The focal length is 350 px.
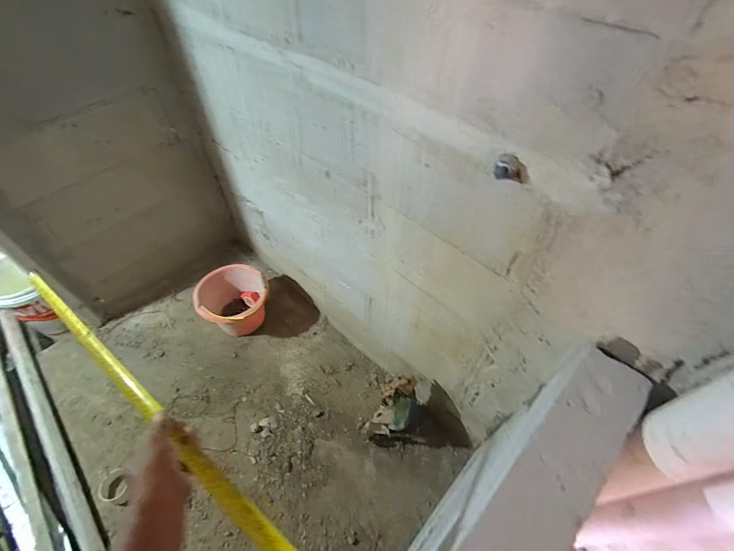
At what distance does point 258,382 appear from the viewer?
137.6 cm

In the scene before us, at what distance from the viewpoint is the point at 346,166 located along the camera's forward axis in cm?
81.9

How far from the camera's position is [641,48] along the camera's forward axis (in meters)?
0.36

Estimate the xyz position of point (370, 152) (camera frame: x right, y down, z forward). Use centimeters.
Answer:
(0.7, -25.5, 73.0)

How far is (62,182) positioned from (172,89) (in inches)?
18.91

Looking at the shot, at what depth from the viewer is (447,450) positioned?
1234 mm

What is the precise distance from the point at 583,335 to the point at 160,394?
55.69 inches

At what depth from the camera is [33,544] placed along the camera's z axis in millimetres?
1045

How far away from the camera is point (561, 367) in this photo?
670mm

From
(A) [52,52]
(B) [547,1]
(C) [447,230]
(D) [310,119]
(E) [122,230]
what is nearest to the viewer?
(B) [547,1]

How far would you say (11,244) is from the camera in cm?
112.5

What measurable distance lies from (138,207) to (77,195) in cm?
21.4

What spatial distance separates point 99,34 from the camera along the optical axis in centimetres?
106.1

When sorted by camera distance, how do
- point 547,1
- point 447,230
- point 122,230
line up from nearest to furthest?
point 547,1 < point 447,230 < point 122,230

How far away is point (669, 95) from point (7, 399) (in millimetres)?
1961

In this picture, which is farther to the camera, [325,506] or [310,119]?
[325,506]

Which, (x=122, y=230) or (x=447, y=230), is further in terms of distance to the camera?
(x=122, y=230)

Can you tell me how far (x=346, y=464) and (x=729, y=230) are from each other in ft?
3.83

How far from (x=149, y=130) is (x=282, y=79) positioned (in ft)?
2.63

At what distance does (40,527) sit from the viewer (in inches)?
41.74

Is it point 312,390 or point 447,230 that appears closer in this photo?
point 447,230

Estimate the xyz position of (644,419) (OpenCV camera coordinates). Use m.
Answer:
(0.401, 0.208, 0.508)

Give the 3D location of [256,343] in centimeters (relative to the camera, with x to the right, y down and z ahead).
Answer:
(-47.0, 29.0, 149.4)
